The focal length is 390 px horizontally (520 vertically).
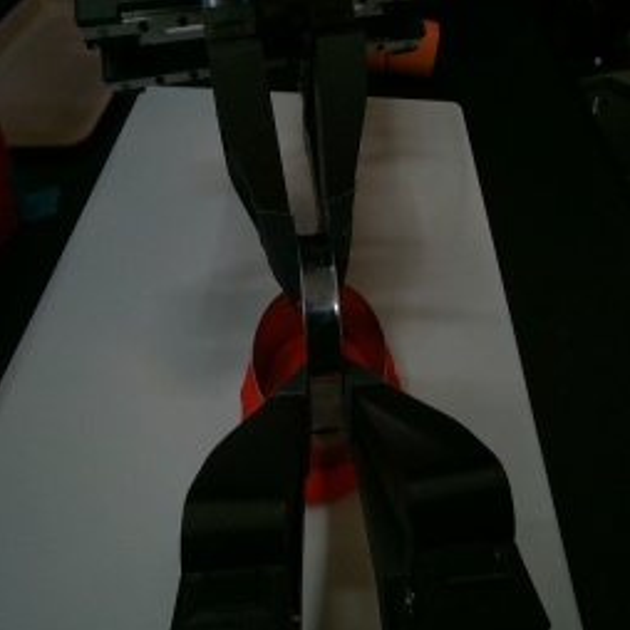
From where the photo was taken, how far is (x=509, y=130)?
0.966 ft

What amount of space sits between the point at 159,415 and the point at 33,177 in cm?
18.1

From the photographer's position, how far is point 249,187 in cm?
15.1

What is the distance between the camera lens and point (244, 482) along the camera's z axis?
0.076 m

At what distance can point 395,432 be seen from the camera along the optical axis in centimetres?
8.9

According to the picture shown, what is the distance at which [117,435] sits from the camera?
0.589ft

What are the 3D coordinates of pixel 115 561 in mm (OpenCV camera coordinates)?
(-80, 75, 154)

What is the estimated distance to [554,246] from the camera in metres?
0.237

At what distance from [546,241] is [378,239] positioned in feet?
0.347

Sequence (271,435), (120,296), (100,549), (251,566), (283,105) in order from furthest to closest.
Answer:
(283,105), (120,296), (100,549), (271,435), (251,566)

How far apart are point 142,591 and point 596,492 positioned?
193 millimetres

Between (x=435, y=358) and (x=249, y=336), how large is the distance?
97 mm

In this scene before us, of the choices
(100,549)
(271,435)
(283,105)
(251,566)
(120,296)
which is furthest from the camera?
(283,105)

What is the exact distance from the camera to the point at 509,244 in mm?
238

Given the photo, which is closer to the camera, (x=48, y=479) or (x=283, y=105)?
(x=48, y=479)

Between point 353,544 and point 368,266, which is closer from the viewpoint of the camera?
point 353,544

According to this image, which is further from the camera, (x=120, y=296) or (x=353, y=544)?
(x=120, y=296)

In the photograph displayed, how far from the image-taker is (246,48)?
0.489ft

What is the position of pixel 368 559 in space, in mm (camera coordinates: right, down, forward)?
(21, 74, 154)

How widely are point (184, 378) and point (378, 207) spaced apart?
14.3cm

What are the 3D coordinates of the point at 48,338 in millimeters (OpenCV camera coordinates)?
(-142, 9, 205)

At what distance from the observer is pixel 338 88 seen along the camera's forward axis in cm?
15.5

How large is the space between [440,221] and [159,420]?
7.28 inches
